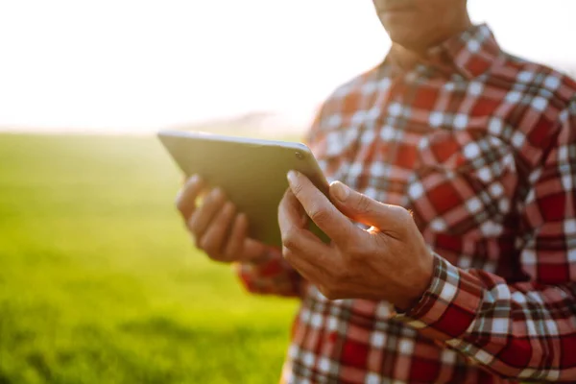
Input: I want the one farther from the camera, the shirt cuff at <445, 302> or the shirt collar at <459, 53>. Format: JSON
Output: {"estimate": "shirt collar"}
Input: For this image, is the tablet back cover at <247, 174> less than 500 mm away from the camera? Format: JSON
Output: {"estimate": false}
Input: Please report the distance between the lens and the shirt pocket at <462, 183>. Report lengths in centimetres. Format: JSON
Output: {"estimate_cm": 98.5}
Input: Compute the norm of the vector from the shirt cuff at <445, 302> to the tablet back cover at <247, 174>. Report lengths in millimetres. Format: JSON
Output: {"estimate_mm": 287}
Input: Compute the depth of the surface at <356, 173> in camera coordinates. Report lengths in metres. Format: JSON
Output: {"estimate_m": 1.050}
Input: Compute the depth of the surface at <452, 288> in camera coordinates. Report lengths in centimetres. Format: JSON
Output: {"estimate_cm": 84.7}
